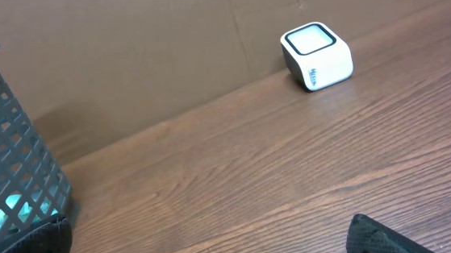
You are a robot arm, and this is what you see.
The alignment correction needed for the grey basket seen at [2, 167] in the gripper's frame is 23 cm left and 9 cm down.
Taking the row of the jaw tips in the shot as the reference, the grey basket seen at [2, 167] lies above it.
